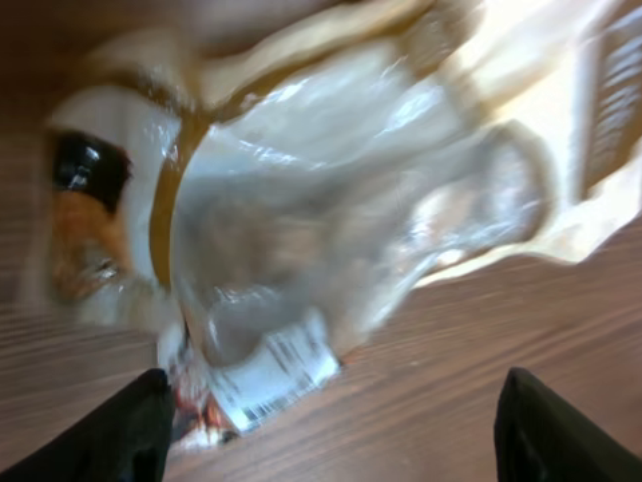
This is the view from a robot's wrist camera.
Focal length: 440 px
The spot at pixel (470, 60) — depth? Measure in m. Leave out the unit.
0.146
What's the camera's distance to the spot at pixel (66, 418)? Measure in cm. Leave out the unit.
16.6
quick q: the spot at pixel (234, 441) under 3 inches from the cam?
No
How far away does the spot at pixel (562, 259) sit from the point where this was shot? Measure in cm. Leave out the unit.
20.9
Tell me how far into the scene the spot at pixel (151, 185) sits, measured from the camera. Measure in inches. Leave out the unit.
5.2
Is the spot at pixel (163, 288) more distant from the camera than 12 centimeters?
Yes
